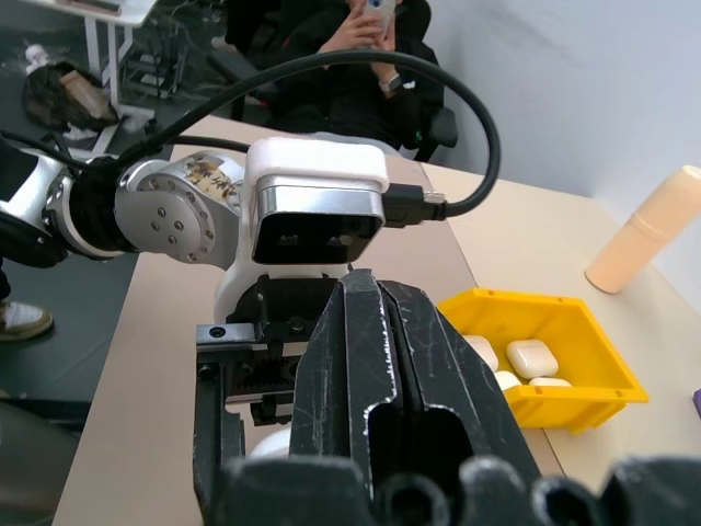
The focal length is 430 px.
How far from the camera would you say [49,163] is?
28.7 cm

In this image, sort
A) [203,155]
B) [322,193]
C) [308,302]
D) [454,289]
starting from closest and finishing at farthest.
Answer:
1. [322,193]
2. [308,302]
3. [203,155]
4. [454,289]

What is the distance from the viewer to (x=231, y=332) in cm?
16.0

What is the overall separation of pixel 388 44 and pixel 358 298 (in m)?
1.044

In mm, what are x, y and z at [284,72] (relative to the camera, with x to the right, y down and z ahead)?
(-24, -74, 168)

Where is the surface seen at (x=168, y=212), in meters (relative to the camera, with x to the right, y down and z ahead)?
(-0.101, -0.029, 0.245)

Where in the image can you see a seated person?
(351, 70)

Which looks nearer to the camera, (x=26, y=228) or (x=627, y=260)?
(x=26, y=228)

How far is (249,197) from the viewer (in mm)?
151

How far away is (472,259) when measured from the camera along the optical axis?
0.574 meters

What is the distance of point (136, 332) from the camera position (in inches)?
13.86

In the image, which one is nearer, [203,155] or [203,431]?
[203,431]

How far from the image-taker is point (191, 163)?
0.812 ft

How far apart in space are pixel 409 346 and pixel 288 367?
0.114 metres

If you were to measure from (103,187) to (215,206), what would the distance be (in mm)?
84

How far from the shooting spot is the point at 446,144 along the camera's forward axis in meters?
1.044

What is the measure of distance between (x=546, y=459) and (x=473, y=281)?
219 millimetres

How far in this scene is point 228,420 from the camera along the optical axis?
0.503 ft
